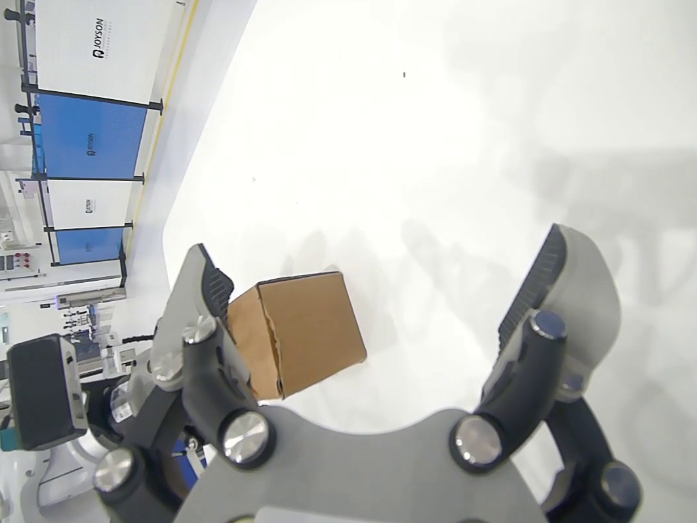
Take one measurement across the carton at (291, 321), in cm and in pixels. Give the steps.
Actual size ≈ 8.3 cm
Edges: (278, 278), (312, 385)
Size in the image = √((312 - 278)² + (385 - 278)²) = 112 px
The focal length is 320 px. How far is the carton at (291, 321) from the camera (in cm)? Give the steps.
Depth = focal length · actual size / size in the image = 320 · 8.3 / 112 = 23.7 cm
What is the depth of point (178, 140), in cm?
315.2
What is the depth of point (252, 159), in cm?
41.4
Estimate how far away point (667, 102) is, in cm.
13.0
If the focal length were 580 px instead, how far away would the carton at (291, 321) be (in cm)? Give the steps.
Depth = focal length · actual size / size in the image = 580 · 8.3 / 112 = 43.0 cm
